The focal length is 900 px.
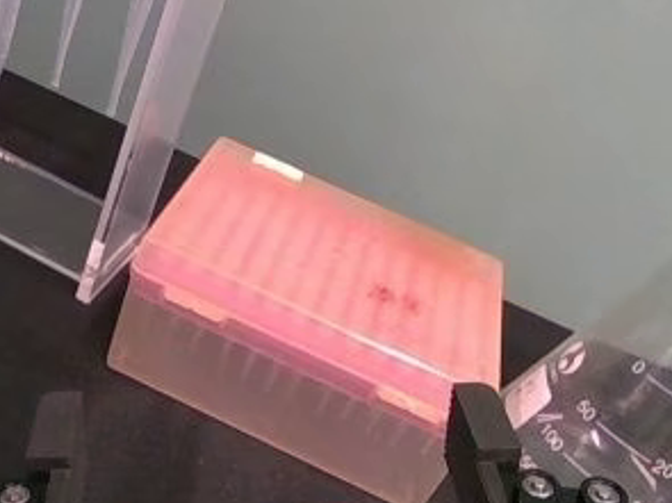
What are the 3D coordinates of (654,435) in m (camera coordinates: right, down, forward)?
(0.092, 0.053, 0.288)

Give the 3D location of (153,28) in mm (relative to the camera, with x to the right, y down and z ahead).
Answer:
(-150, -184, 717)

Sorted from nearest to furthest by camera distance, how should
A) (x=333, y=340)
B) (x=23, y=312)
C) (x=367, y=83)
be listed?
(x=333, y=340) → (x=23, y=312) → (x=367, y=83)

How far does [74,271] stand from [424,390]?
13.3 centimetres

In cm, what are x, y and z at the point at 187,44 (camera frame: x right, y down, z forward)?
(-4.8, -6.8, 28.6)

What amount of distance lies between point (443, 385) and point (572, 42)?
0.458 m

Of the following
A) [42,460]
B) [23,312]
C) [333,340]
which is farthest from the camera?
[23,312]

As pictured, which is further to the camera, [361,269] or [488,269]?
[488,269]

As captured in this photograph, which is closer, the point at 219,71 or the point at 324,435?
the point at 324,435

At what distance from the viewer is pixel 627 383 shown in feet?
0.954

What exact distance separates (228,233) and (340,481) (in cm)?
8.8

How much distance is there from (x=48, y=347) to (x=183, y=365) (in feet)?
0.152

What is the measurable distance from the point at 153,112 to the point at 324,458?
0.413ft

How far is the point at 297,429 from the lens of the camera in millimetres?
298

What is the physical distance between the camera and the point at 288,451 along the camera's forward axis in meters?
0.304

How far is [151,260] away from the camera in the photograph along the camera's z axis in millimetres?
273

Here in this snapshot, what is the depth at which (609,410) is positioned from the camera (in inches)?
11.52

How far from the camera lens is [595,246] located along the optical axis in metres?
0.774

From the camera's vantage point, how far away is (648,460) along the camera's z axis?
29.0cm

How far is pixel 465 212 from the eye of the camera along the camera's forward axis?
77.5 centimetres

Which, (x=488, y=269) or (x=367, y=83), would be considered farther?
(x=367, y=83)

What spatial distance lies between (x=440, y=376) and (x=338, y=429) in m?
0.037

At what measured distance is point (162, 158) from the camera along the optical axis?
0.325 metres
